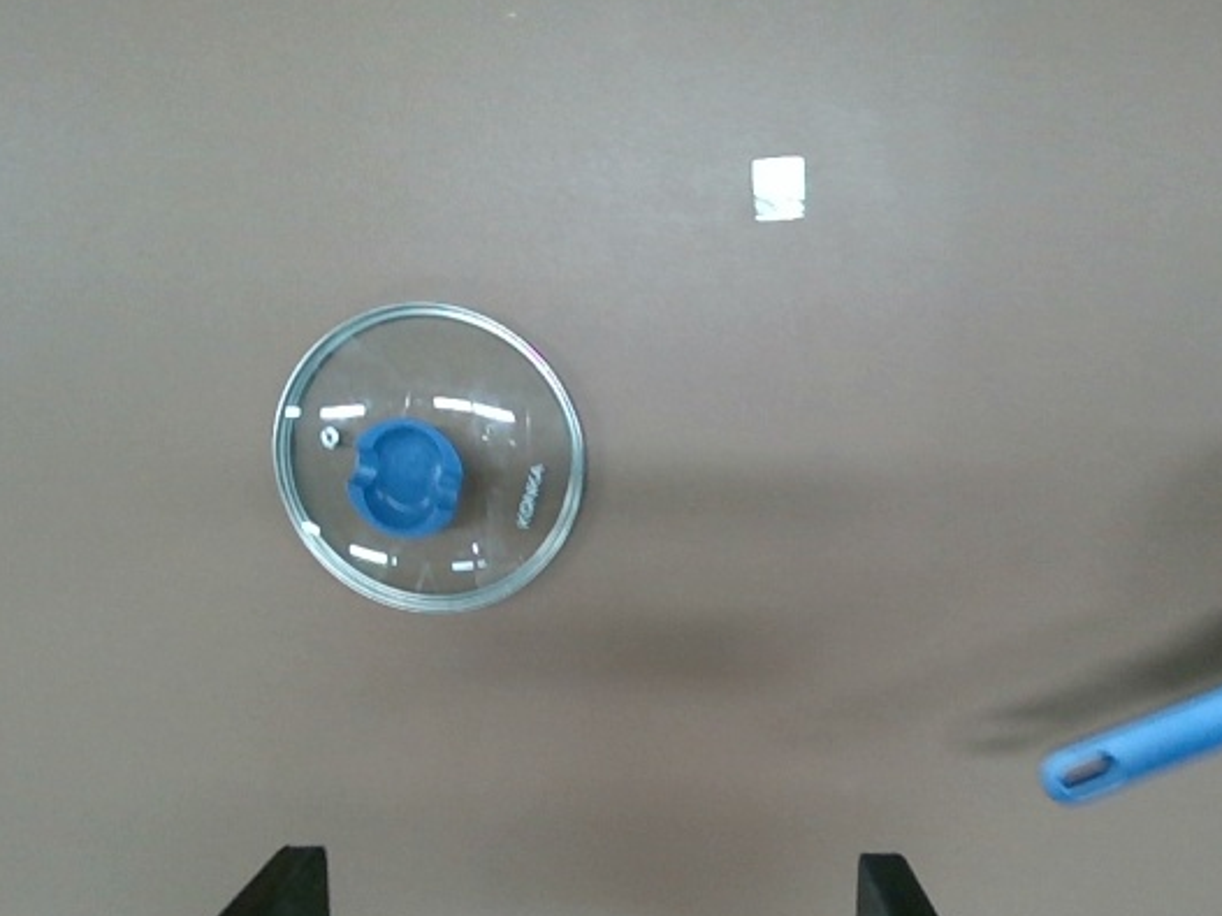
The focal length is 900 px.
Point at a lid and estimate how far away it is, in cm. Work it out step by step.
Location: (427, 444)
Edge pixels: (274, 458), (583, 458)
Span in the image = 583 − 274 = 309 px
Actual span ≈ 17.1 cm
Distance = focal length × actual span / span in the image = 900 × 17.1 / 309 = 49.8 cm
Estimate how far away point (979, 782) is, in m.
0.550
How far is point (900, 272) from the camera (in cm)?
47.5
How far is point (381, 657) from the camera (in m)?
0.533
